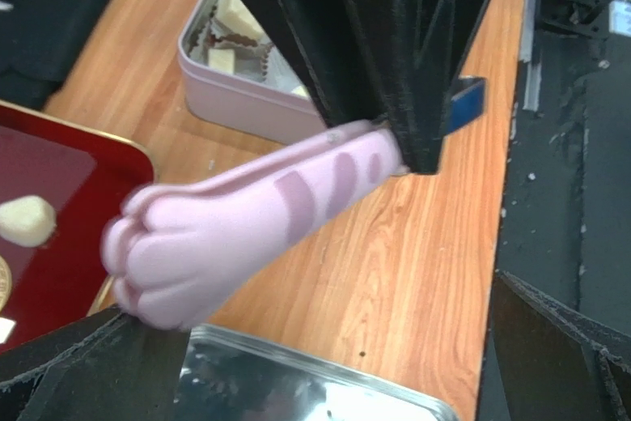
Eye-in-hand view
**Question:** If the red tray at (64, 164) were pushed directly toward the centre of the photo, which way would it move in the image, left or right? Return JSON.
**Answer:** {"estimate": "right"}

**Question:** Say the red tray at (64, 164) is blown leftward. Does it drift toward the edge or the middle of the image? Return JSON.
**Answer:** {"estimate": "the edge"}

